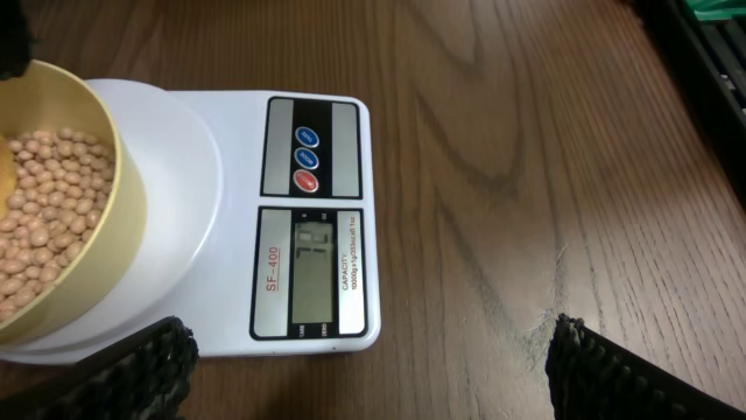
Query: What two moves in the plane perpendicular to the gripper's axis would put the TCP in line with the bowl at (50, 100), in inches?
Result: Left: 5.9in, then up: 1.6in.
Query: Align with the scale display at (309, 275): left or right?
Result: Left.
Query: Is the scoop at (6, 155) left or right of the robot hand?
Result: Left.
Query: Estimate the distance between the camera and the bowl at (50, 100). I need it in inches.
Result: Approx. 6.8in.
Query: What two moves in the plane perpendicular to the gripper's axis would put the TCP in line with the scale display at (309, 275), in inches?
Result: Left: 1.3in, then down: 1.6in.
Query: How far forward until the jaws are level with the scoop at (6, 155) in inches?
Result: Approx. 3.7in.
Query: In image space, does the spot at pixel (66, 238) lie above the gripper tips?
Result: Yes.
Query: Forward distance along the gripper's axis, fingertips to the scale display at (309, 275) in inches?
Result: Approx. 3.4in.
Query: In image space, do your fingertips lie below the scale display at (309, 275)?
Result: Yes.
